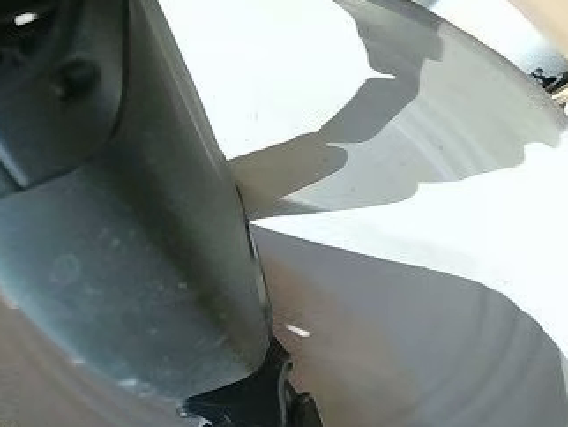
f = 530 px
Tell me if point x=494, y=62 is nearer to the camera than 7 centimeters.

no

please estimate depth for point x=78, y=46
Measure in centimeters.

5.3 centimeters

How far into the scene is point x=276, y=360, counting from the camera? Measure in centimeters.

10.9 centimeters

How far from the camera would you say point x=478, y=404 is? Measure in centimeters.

15.0 centimeters

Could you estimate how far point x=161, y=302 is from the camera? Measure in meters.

0.078 meters

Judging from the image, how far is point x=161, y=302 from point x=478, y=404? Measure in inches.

4.2 inches

